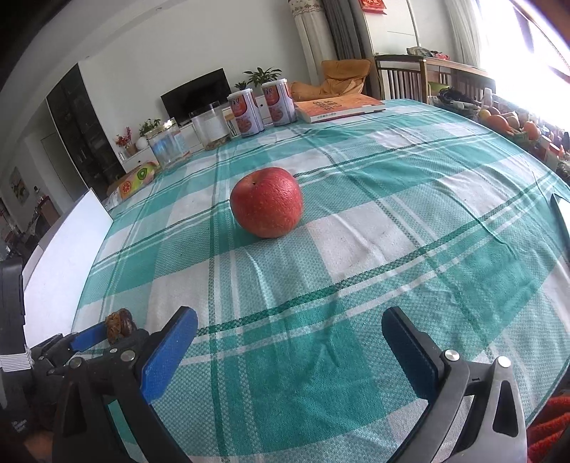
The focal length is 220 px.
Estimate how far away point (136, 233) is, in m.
0.303
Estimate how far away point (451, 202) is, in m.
0.180
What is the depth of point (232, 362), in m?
0.130
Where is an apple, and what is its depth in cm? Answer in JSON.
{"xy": [266, 202], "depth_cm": 17.2}
